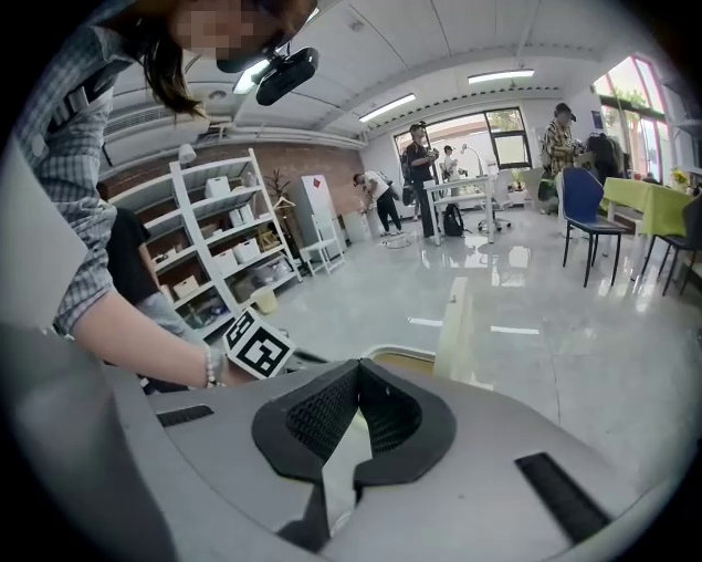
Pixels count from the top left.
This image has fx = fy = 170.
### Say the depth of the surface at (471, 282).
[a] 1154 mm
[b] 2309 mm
a

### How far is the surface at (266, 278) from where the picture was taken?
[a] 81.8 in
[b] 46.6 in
a

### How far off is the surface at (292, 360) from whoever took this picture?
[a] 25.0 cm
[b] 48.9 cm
a

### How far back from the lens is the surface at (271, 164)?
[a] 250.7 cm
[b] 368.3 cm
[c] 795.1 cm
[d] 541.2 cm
a

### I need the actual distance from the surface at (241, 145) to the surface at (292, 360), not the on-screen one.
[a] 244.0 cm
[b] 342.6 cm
b

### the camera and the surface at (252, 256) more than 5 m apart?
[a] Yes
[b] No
b

